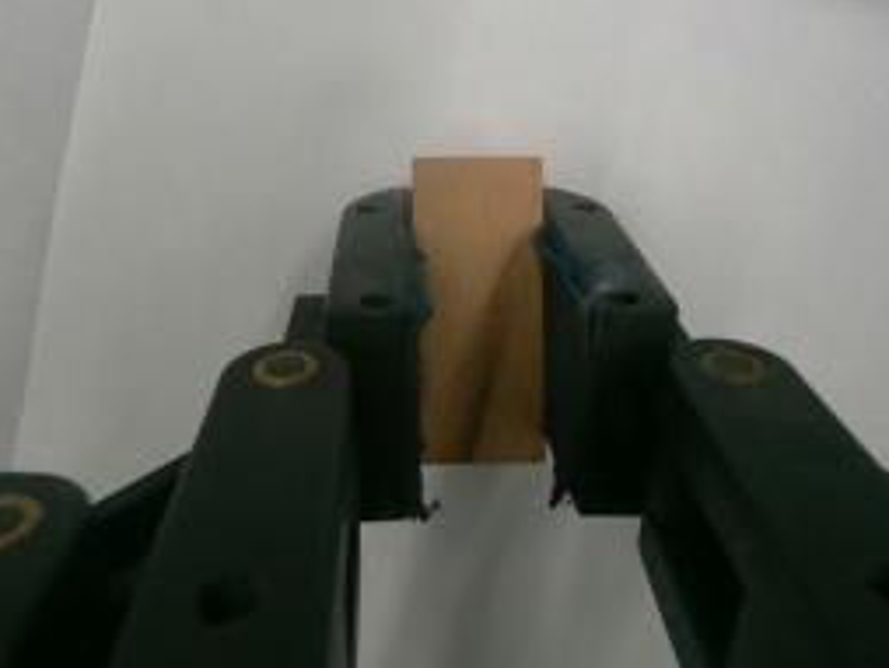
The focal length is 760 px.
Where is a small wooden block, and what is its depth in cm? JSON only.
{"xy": [477, 194], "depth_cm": 9.6}
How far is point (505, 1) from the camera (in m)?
0.108
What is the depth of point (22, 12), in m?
0.108
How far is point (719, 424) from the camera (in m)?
0.069
